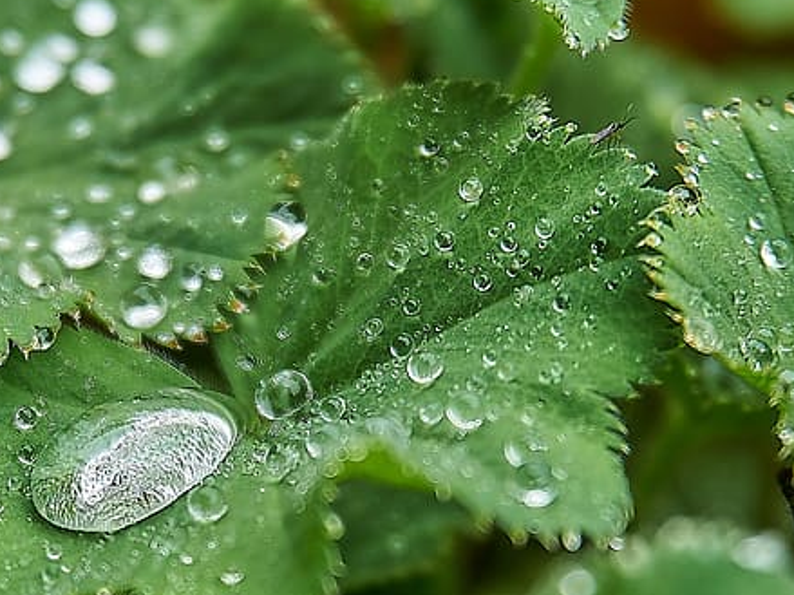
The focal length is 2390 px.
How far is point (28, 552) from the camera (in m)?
0.125
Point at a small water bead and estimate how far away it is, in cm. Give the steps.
Pixel: (131, 460)
Endpoints: (33, 503), (232, 415)
Apparent size = sqrt((232 - 33)^2 + (503 - 415)^2) = 218 px
Real size ≈ 1.2 cm
Depth = focal length * real size / apparent size = 2390 * 1.2 / 218 = 13.2 cm
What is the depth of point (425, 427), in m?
0.125
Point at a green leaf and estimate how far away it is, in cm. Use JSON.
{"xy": [357, 346], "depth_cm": 13.4}
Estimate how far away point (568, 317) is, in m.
0.129
